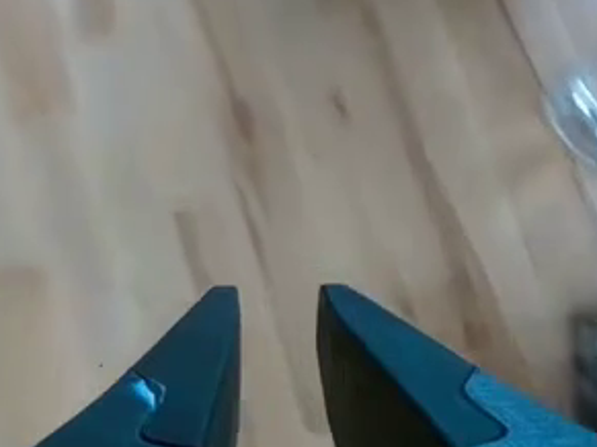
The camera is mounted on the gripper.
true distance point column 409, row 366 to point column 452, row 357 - 0.006m.
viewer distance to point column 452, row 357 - 0.081m.
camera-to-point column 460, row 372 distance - 0.077m.
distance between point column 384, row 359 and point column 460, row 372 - 0.009m.
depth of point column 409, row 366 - 0.079m.
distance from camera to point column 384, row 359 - 0.080m.
